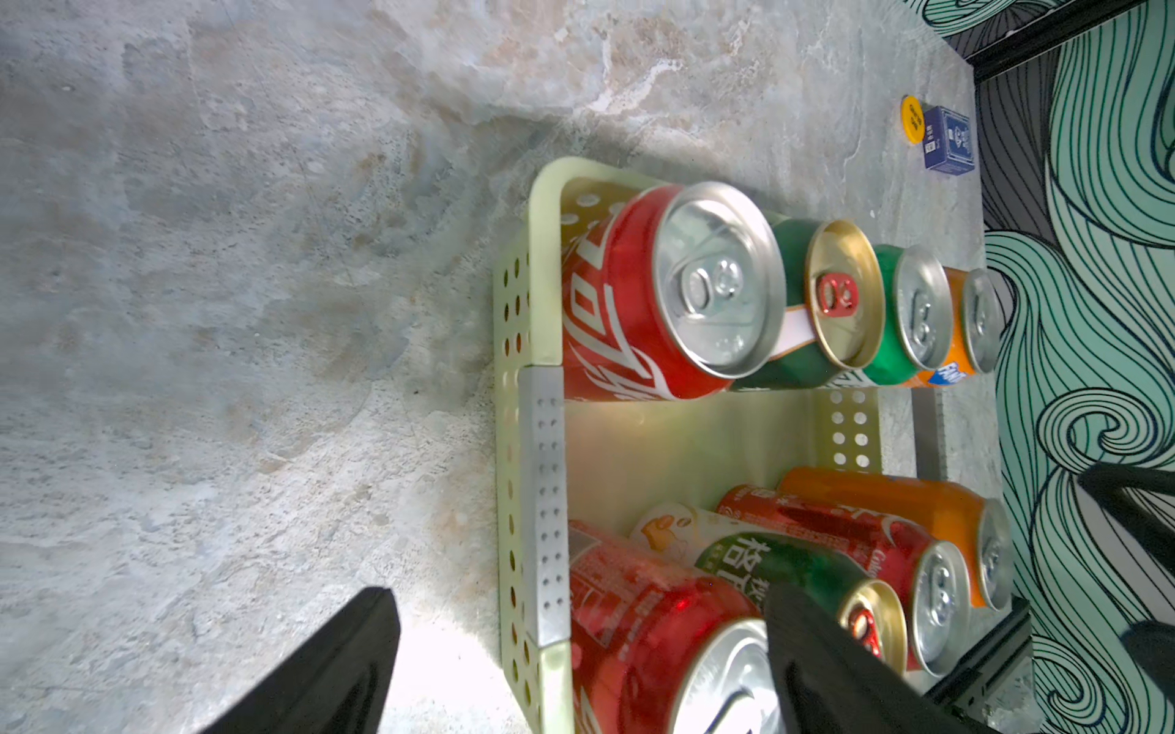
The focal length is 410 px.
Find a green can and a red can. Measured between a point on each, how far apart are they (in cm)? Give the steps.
Green can: at (834, 322), depth ≈ 15.0 cm
Red can: at (675, 296), depth ≈ 11.3 cm
Gap in the image plane ≈ 6.7 cm
Depth gap = 15.0 - 11.3 = 3.7 cm
Distance = √(gap in the image plane² + depth gap²) = √(6.7² + 3.7²) = 7.7 cm
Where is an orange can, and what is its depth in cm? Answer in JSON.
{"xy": [964, 518], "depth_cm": 20.6}
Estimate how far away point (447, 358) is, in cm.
19.3
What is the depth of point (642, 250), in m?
0.109
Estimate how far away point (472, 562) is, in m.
0.193
